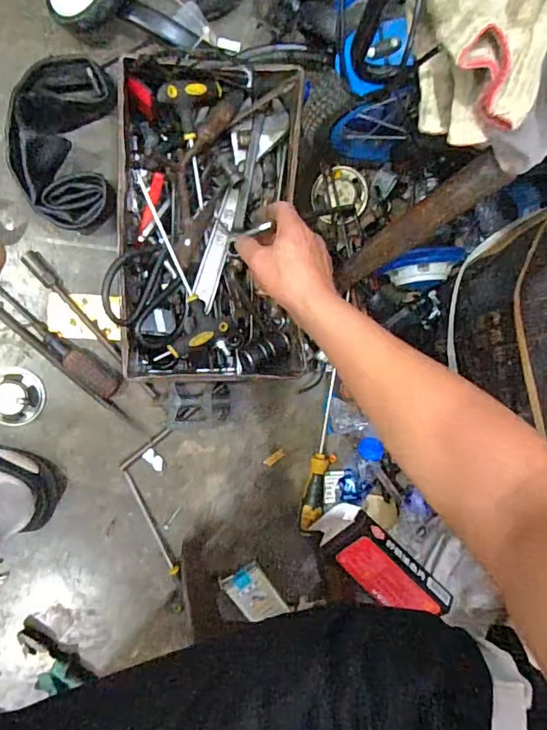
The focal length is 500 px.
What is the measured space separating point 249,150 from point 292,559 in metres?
0.56

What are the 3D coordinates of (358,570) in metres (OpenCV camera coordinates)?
(0.108, 0.263, 0.655)

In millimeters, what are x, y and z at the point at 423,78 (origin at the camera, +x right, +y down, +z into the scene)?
(106, -203, 358)

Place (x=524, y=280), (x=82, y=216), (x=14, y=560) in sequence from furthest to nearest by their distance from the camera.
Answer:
(x=14, y=560) > (x=82, y=216) > (x=524, y=280)

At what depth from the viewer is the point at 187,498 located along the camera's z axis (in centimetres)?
69.3

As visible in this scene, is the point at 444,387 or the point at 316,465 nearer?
the point at 444,387

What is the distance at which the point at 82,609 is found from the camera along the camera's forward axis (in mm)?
683

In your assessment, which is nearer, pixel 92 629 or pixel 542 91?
pixel 542 91

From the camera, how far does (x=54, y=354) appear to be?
0.63 meters

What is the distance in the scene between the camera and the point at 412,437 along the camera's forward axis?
357 millimetres

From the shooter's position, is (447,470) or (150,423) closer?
(447,470)

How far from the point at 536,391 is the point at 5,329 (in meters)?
0.61

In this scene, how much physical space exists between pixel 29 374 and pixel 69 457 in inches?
4.79

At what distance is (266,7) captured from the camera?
646 mm

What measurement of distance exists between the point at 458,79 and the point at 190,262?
1.118 ft

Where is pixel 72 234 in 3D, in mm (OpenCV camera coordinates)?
(-261, -169, 634)

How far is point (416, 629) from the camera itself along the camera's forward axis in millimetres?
379

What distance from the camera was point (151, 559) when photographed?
69.1cm

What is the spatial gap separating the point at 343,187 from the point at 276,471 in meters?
0.40

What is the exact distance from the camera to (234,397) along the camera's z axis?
2.271ft

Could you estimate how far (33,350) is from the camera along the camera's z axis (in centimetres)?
64.2

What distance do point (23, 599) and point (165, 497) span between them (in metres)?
0.23

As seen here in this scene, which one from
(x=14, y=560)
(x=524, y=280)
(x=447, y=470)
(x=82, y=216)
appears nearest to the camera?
(x=447, y=470)
